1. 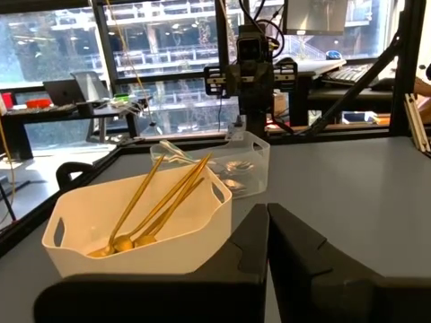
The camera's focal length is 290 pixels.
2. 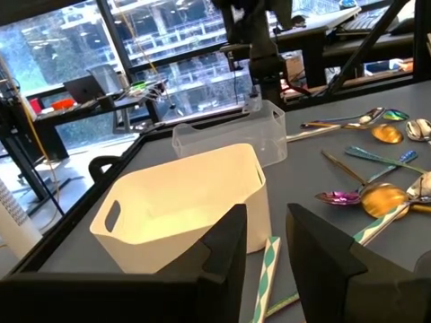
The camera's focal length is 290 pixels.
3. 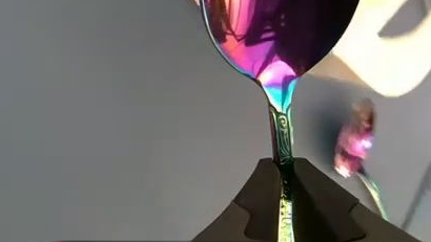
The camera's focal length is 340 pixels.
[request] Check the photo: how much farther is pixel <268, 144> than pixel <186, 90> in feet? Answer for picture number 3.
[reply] 0.1
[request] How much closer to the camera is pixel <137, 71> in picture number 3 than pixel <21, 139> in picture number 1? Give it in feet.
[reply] 11.0
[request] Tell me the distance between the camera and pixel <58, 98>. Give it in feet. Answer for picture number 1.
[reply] 7.9
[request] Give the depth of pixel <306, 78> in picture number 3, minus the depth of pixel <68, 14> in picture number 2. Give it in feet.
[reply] -10.3
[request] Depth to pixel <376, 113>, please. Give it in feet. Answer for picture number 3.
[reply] 0.8
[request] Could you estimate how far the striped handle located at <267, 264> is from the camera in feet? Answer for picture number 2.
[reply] 1.0
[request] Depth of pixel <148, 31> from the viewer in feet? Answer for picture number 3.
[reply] 0.5
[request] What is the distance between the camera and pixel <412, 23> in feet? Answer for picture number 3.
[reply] 0.8
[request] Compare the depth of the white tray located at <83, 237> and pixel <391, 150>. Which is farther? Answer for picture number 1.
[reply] pixel <391, 150>
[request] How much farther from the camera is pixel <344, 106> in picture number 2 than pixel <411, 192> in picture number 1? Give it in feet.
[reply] 0.7
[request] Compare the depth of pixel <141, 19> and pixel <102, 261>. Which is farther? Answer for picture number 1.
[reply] pixel <141, 19>
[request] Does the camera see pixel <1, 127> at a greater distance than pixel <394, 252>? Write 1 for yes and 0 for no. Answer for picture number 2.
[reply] 1
